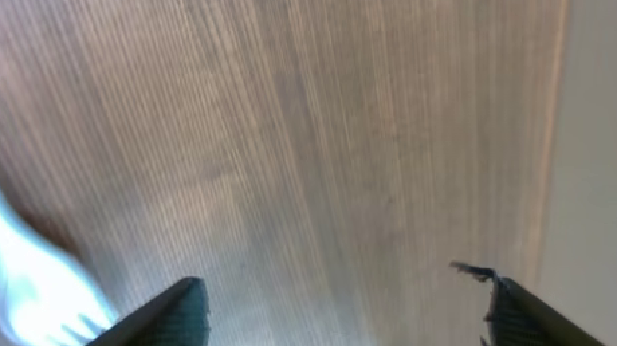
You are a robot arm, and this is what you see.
Does the end effector have to travel left to line up with the fork? Answer yes or no. Answer: Yes.
how far ahead along the gripper direction is the fork
Roughly is fine. Answer: 2 inches.
In camera terms, does the TCP go up or down to point at the fork? Answer: Down.
